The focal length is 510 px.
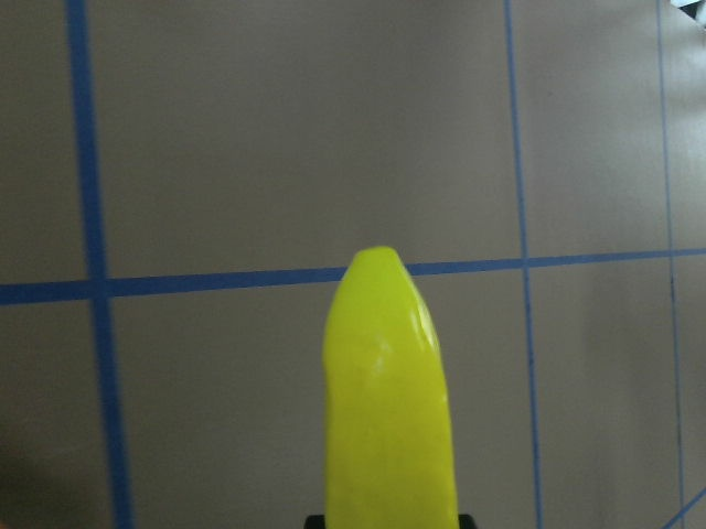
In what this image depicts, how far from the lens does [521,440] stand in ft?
1.699

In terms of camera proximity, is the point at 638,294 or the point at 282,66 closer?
the point at 282,66

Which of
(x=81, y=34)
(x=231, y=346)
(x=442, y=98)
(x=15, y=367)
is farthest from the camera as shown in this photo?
(x=442, y=98)

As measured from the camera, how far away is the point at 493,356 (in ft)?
1.618

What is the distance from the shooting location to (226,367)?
32.0 cm

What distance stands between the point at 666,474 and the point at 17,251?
859 millimetres

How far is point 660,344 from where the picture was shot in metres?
0.744

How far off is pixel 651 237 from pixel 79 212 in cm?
73.6

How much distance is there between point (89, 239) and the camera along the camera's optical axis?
10.72 inches

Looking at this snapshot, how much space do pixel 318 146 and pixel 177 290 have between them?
14.4cm

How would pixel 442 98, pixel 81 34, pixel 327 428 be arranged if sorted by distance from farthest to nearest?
pixel 442 98
pixel 81 34
pixel 327 428

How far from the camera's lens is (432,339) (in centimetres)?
14.2

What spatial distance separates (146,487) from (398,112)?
32.2 centimetres

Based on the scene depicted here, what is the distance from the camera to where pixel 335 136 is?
0.378 meters

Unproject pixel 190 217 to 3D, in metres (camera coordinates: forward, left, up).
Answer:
(0.307, 0.098, 0.030)

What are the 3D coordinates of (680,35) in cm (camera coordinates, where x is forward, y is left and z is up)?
(82.4, -52.9, 37.5)

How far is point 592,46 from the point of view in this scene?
2.080 feet

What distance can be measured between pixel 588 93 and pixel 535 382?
358 mm

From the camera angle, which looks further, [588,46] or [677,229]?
[677,229]

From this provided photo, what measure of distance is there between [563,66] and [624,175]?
0.620ft

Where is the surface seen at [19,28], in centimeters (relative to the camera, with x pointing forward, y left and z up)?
(25.4, 16.7, 11.9)

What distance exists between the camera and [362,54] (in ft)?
1.298

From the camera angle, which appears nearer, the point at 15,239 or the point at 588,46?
the point at 15,239
